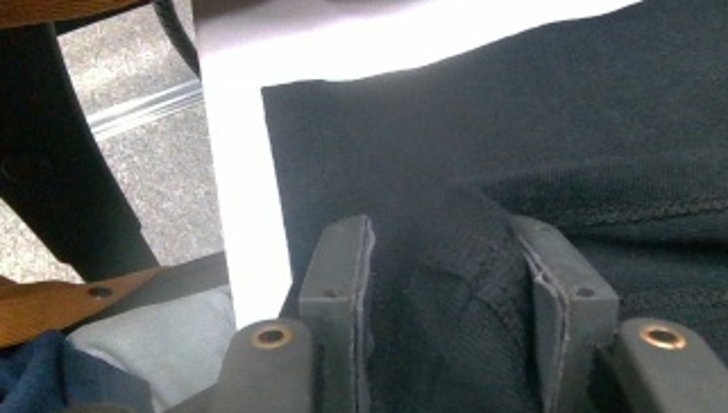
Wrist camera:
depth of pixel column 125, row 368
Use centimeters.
Around 23.7 centimeters
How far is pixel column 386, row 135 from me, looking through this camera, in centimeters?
Around 13.0 centimeters
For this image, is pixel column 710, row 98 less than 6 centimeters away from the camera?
Nope
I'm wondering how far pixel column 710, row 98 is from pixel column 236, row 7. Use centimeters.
Around 15.7 centimeters
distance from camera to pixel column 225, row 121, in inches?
Around 6.1 inches
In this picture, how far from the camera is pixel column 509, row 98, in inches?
Around 5.4 inches
